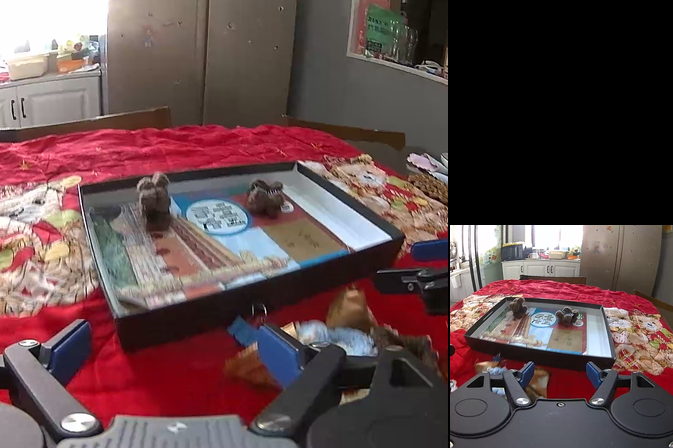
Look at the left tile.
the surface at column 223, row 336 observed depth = 25.1 cm
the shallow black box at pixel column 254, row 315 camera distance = 26.7 cm
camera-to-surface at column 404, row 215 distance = 48.2 cm
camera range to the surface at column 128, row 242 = 33.0 cm
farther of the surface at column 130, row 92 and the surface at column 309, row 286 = the surface at column 130, row 92
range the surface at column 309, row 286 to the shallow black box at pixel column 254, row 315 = 6.0 cm
